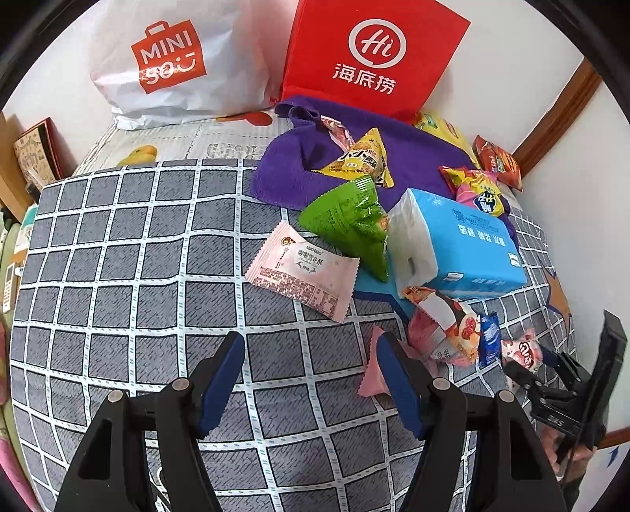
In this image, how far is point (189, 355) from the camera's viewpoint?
139mm

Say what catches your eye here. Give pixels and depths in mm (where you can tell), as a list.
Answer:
- purple cloth [299, 166]: 193 mm
- pink packet [303, 270]: 172 mm
- yellow packet [362, 158]: 204 mm
- blue tissue pack [465, 244]: 169 mm
- strawberry packet [524, 351]
- red paper bag [374, 55]

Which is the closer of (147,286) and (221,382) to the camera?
(221,382)

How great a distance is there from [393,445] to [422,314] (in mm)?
99

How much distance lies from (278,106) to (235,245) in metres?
0.23

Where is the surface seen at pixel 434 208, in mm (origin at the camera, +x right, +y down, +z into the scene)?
(105, -54, 179)

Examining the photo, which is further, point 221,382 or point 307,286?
point 307,286

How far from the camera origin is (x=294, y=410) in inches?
5.37

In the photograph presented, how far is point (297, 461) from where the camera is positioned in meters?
0.12

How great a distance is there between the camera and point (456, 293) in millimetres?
193

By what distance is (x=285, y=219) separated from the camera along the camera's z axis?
0.686 ft

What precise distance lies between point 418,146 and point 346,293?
0.32 m

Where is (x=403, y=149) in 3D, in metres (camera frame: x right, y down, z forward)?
(0.149, -0.197, 0.328)

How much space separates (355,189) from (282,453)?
18.5 centimetres

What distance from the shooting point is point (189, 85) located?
205 mm

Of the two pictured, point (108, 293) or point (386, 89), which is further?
point (386, 89)

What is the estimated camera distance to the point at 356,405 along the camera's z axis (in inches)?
5.69

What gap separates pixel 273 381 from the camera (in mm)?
145
